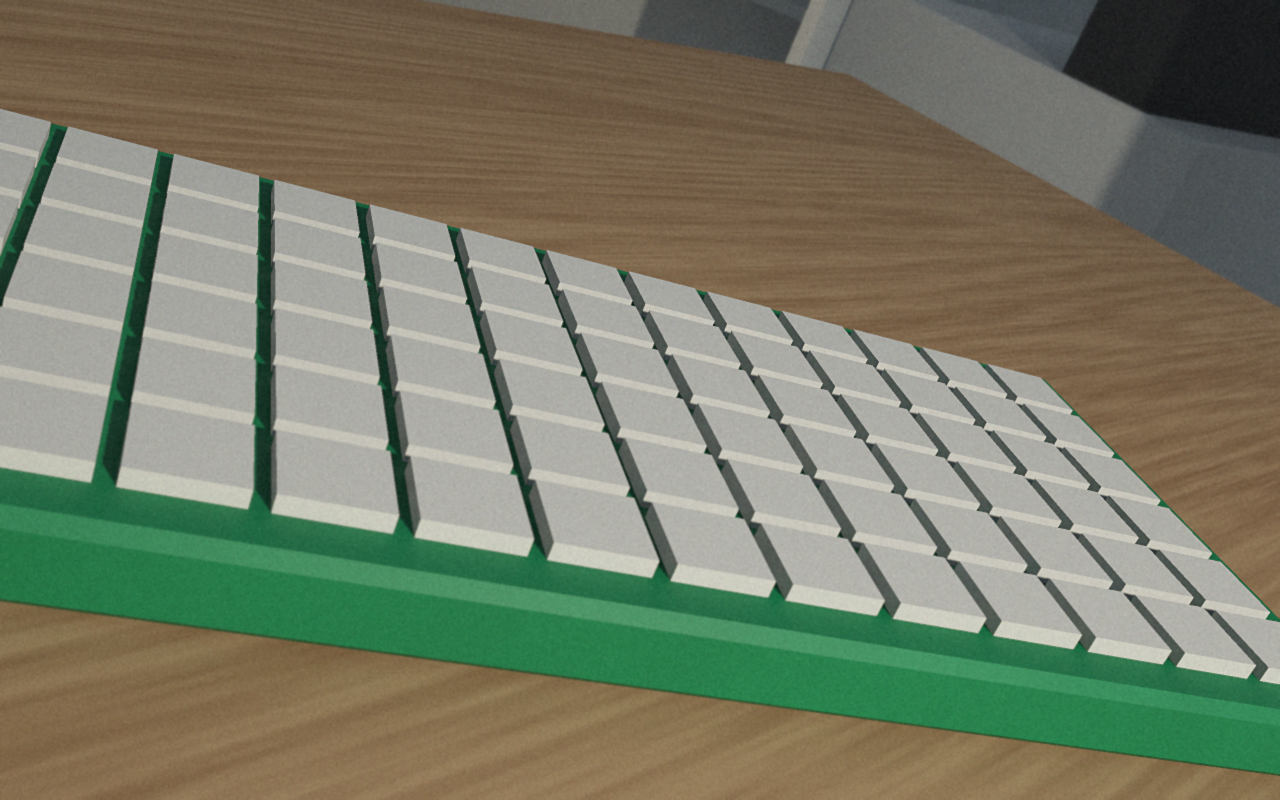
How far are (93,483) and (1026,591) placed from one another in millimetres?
147

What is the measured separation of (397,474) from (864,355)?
0.139 meters

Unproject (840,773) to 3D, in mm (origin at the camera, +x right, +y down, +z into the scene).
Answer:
(29, 53, 195)

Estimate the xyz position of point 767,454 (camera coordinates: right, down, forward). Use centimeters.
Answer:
(2.2, 1.0, 23.9)

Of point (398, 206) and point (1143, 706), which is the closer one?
point (1143, 706)

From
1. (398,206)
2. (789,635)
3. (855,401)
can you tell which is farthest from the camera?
(398,206)

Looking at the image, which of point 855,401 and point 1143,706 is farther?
point 855,401

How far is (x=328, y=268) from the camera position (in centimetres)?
24.2

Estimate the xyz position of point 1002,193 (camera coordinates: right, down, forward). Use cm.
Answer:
(16.3, -9.3, 61.6)

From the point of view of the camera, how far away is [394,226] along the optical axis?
0.269 m

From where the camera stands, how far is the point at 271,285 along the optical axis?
0.763ft

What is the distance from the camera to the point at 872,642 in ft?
0.662

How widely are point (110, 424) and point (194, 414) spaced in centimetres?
1.1

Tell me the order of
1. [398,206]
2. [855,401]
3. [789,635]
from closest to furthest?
[789,635] → [855,401] → [398,206]

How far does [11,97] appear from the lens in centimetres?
30.1

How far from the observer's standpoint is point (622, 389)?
24.1 cm

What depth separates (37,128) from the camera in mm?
248

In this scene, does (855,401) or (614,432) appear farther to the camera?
(855,401)

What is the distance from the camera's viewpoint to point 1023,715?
0.703ft

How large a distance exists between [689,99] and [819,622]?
38.2 cm

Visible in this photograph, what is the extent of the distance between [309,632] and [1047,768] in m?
0.118

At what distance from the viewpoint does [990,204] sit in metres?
0.585
